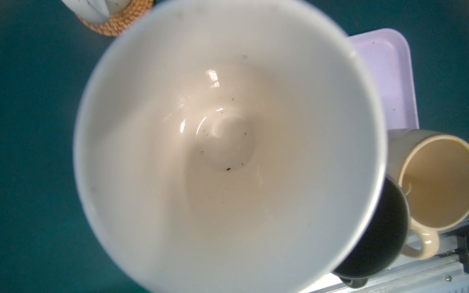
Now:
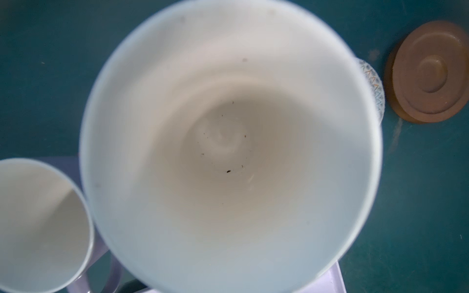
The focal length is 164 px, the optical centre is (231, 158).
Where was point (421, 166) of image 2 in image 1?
out of view
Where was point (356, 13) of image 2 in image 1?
out of view
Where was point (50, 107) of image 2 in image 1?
out of view
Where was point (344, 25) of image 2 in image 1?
out of view
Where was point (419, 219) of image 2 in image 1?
out of view
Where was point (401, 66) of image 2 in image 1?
out of view
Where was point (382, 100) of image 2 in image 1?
out of view
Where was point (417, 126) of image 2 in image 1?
out of view
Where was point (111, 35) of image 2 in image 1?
out of view
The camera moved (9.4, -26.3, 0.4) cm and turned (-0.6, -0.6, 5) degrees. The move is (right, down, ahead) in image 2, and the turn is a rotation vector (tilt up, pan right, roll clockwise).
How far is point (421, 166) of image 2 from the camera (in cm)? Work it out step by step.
In image 1: out of view, so can't triangulate
Depth ≈ 21.6 cm
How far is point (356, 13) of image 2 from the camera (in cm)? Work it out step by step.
In image 1: out of view, so can't triangulate
Depth ≈ 19.7 cm
